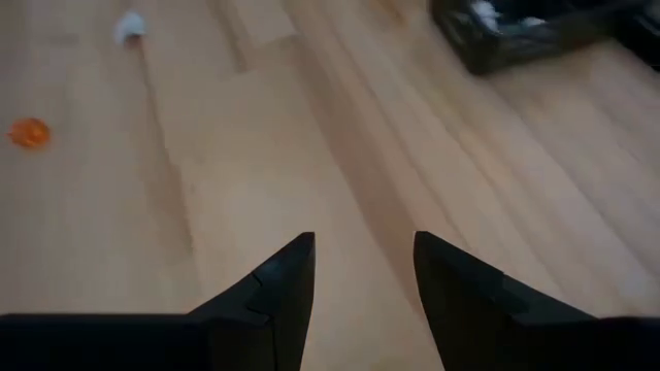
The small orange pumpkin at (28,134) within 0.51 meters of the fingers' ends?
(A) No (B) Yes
B
